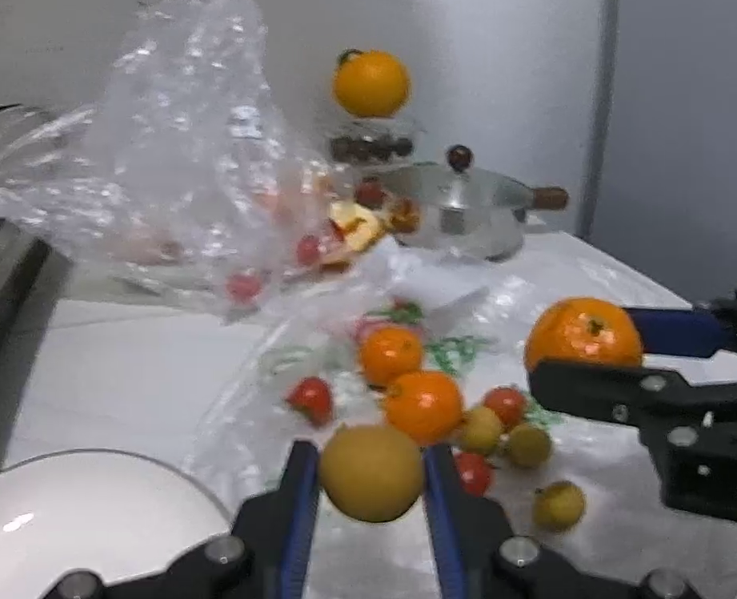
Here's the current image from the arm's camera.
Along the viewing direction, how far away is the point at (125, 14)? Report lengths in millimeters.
501 mm.
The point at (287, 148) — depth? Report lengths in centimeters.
42.3 cm.
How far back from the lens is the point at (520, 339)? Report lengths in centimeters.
34.0 cm.
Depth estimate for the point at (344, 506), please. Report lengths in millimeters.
107 mm.
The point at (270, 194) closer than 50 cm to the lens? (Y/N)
Y.
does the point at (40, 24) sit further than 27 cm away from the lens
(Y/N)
Y.
